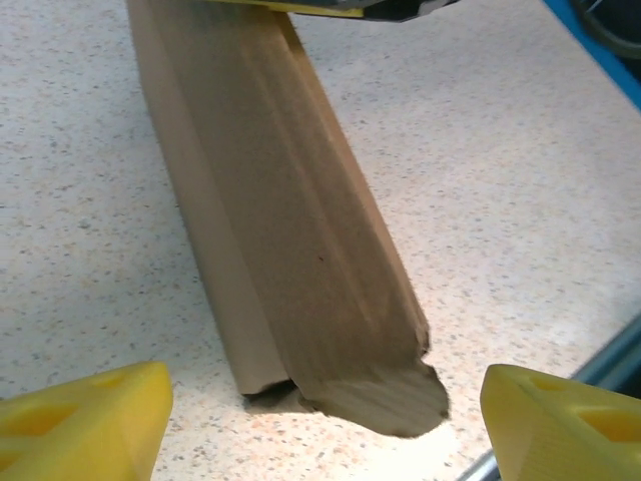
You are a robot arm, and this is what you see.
Query: Which sits further from the lens, the box at [290, 221] or the spot at [590, 445]?
[A] the spot at [590, 445] [B] the box at [290, 221]
Result: [B]
Query: Is the spot at [177, 19] nearer than 7 cm to the camera or not?
[A] No [B] Yes
Result: [A]
Query: What margin of depth does the spot at [553, 245] have over the spot at [109, 458]?
[A] 31 cm [B] 128 cm [C] 15 cm [D] 63 cm
Result: [A]
